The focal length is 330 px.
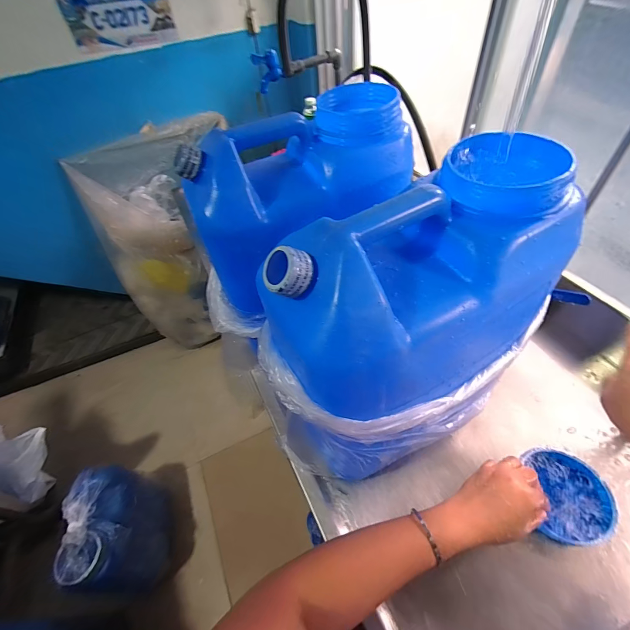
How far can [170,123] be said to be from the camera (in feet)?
4.086

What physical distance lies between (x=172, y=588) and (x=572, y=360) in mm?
1462

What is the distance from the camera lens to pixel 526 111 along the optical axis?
0.657m

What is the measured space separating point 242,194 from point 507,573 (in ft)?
1.984

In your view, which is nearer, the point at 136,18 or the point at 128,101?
the point at 136,18

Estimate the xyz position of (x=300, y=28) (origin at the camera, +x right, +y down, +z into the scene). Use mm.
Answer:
(-48, -977, 1110)

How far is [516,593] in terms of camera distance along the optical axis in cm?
42.3

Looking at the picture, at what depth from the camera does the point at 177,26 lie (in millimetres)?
1073

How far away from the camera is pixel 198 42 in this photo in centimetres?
111.8

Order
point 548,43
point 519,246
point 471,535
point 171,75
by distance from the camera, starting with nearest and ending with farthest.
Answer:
point 519,246 → point 471,535 → point 548,43 → point 171,75

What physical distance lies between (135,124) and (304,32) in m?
0.698

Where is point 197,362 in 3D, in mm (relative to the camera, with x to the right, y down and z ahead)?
(-633, 256, 1748)

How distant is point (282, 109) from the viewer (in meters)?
1.285

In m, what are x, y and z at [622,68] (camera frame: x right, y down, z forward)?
(0.478, -0.383, 0.506)

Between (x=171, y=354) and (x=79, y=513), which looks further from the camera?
(x=171, y=354)

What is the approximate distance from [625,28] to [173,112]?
1.290 metres

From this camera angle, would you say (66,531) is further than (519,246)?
Yes

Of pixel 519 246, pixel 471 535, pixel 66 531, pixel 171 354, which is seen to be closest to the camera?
pixel 519 246

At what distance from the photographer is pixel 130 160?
127.7 cm

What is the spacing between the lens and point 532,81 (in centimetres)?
63.0

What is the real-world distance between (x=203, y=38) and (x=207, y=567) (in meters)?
1.899

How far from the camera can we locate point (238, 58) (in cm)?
115.6

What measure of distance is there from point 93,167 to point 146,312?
63.7 centimetres
